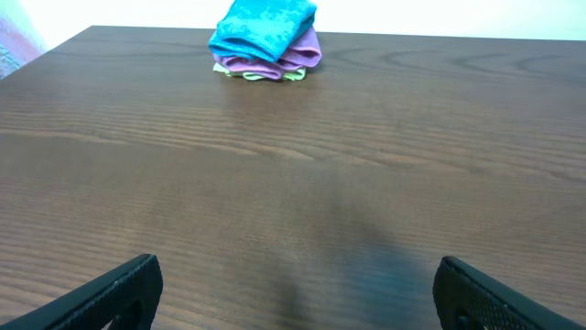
fingertip distance (the bright blue cloth seen at (261, 26)): 36.8 centimeters
Fingers up or down in cam image for the purple cloth seen at (302, 55): up
fingertip plane to the purple cloth seen at (302, 55): 38.1 centimeters
